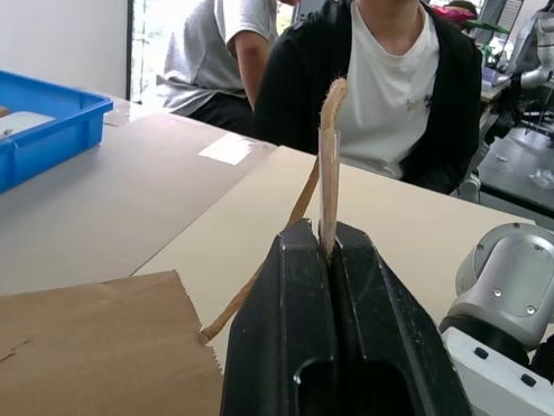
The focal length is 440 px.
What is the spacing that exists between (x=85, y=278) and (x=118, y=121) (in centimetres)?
38.9

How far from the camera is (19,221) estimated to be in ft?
1.404

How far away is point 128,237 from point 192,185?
135mm

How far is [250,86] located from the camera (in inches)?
49.09

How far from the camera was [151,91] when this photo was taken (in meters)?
1.429

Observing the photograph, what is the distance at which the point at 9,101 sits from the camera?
61.3cm

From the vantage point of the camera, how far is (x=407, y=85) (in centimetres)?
91.5

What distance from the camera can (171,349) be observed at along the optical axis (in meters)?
0.317

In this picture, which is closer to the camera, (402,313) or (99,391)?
(402,313)

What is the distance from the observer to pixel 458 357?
0.617 ft

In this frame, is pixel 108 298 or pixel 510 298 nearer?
pixel 510 298

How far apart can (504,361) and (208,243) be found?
309mm

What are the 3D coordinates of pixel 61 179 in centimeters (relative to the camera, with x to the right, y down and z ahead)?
(-24.9, -3.2, 51.0)

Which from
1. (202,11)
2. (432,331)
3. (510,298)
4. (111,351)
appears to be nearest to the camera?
(432,331)

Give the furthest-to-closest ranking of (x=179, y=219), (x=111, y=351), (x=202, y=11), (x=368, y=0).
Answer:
(x=202, y=11)
(x=368, y=0)
(x=179, y=219)
(x=111, y=351)

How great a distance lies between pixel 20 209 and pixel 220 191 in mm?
219

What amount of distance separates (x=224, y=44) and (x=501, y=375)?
4.322 feet

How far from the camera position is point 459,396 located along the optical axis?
0.060 metres

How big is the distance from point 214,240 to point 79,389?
209mm

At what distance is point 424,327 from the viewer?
0.215ft

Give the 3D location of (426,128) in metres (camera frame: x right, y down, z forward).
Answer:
(0.327, -0.174, 0.963)

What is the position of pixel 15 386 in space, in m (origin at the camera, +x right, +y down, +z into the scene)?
(-0.162, 0.110, 0.270)

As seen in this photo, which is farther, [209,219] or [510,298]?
[209,219]
